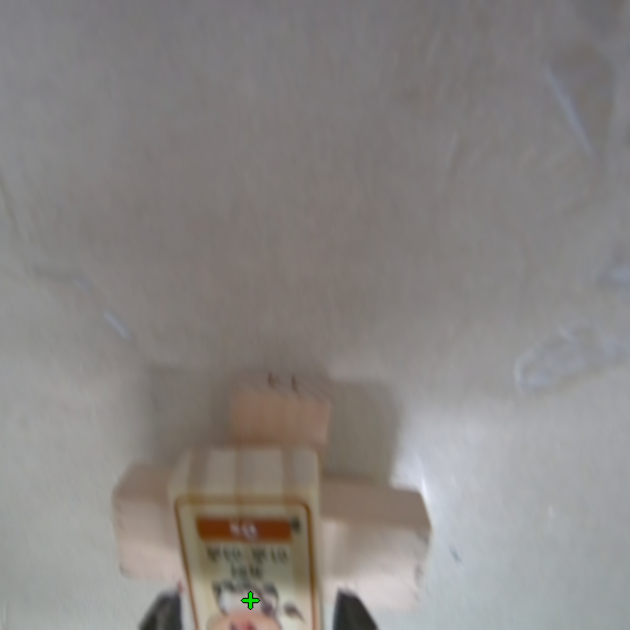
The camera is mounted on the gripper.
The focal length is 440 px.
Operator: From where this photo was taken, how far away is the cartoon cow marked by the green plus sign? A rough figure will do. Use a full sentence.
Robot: Relative to the camera, the cartoon cow marked by the green plus sign sits at a depth of 0.09 m.
